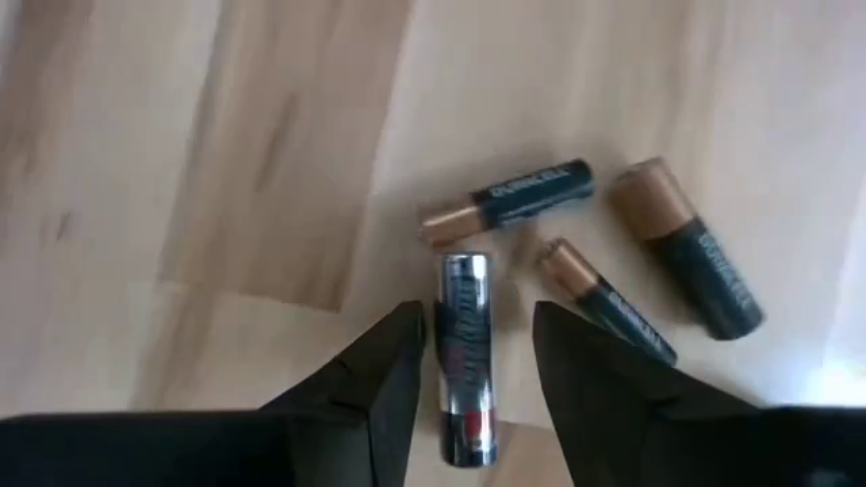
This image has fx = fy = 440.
the silvery battery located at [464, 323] fingertip range ... 9 mm.
